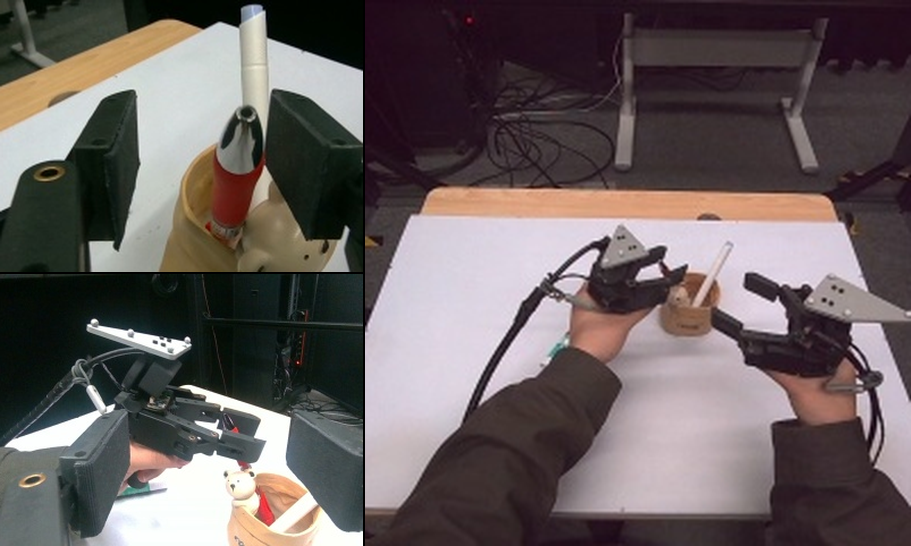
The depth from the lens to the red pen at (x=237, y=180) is three inches.
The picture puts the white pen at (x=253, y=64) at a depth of six inches.
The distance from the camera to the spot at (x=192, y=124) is twelve inches.
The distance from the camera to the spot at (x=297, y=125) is three inches.
